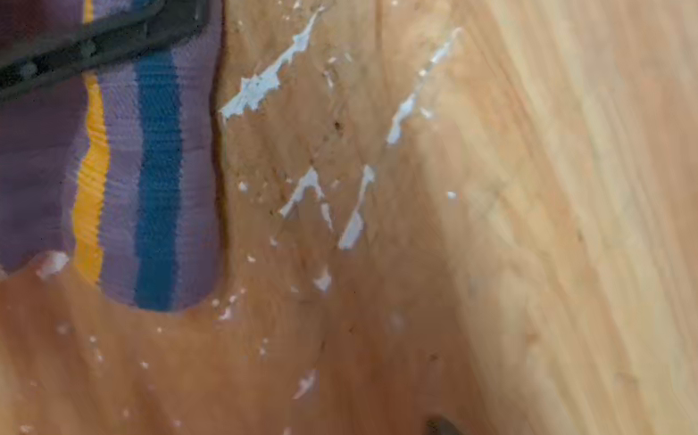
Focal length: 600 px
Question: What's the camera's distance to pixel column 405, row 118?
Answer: About 15.1 cm.

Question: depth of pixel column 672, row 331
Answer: About 15.0 cm.

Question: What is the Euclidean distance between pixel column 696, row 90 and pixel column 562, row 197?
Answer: About 3.0 cm.

